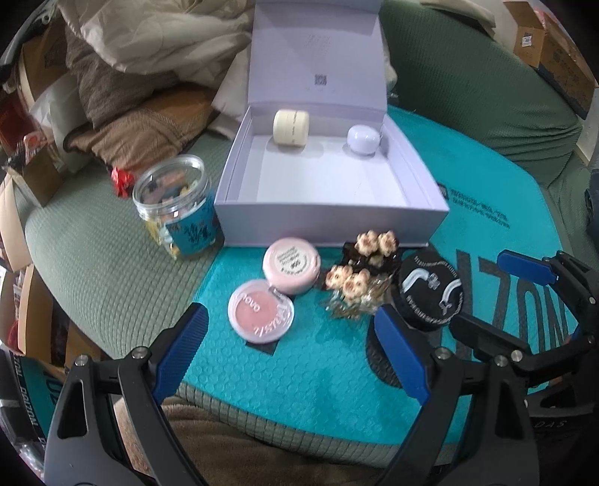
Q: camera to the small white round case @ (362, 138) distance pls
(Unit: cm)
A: Approximately 29.0 cm.
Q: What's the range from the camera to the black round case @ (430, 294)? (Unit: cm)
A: It's 14.5 cm away.
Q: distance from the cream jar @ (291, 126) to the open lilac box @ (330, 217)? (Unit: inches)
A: They're about 6.5 in apart.
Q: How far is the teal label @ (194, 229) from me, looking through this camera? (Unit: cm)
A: Around 19.1 cm.
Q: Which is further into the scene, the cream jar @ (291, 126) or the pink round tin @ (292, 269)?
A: Probably the cream jar.
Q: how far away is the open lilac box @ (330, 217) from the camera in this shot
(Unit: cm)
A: Roughly 19.1 cm from the viewpoint.
